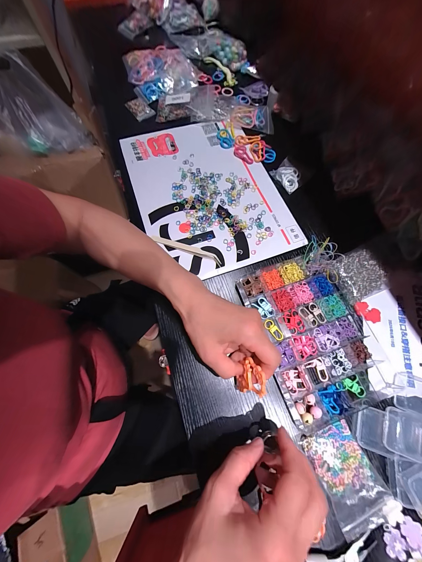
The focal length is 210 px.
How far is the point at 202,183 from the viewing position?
0.386 metres

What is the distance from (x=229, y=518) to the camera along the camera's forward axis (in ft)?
0.564

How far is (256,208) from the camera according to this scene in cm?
37.3

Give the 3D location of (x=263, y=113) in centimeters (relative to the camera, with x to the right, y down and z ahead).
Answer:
(10.8, -34.7, 44.3)

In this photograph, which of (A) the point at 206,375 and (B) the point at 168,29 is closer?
(A) the point at 206,375

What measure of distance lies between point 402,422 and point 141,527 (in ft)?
1.388

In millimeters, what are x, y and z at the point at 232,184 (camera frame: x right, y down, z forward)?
(40, -176, 390)

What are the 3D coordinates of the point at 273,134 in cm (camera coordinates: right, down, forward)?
(13.0, -30.5, 44.5)

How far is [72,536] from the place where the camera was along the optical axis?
0.686 m

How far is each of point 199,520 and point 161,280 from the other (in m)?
0.222

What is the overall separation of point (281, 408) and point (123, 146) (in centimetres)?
51.1

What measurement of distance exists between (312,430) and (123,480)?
428 millimetres

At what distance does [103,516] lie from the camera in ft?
2.573

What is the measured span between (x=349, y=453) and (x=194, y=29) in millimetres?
932

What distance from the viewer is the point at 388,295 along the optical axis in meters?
0.321

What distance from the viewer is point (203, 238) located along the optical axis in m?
0.354

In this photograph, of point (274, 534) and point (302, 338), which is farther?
point (302, 338)

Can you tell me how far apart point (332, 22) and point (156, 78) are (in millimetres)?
457

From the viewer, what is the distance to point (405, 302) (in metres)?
0.320

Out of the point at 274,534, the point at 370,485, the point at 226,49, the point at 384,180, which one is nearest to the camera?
the point at 274,534

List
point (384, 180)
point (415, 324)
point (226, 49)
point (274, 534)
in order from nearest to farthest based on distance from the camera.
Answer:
point (274, 534), point (415, 324), point (384, 180), point (226, 49)

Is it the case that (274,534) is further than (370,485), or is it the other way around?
(370,485)

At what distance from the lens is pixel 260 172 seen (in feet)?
1.408
